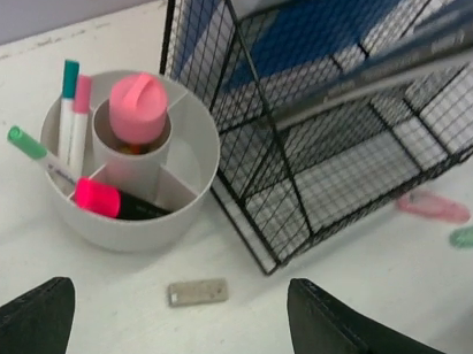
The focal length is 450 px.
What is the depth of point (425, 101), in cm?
53.1
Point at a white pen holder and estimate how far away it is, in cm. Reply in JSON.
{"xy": [128, 235], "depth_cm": 37.6}
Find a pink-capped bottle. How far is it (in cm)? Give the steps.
Position in the image: (136, 110)
Edge pixels: (138, 74), (138, 147)
Apparent span = 147 - 74 = 73 px
True span: about 5.4 cm
Distance from the camera = focal length * true span / apparent span = 450 * 5.4 / 73 = 33.3 cm
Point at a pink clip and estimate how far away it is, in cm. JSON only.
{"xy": [433, 205], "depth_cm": 49.9}
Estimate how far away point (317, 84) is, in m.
0.548
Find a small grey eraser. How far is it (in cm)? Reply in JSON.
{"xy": [196, 293], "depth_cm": 41.8}
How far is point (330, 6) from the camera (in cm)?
36.9
